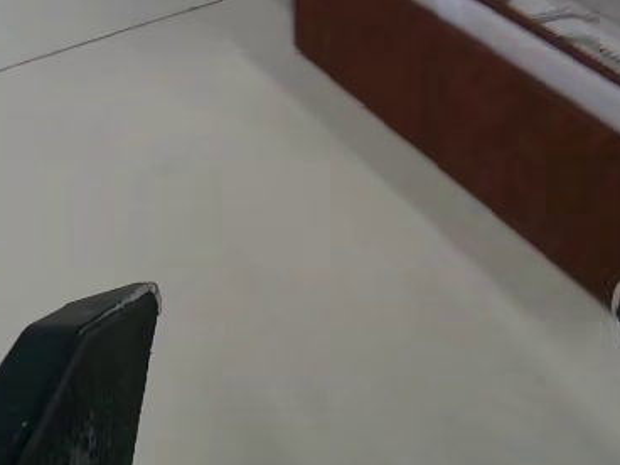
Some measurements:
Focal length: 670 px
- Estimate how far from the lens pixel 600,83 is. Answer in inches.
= 6.2
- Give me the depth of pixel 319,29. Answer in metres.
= 0.253
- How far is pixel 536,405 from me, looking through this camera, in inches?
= 6.5
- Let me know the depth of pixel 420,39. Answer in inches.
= 8.1
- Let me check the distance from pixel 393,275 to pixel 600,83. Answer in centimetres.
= 7.7
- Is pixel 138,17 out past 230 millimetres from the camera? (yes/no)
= yes
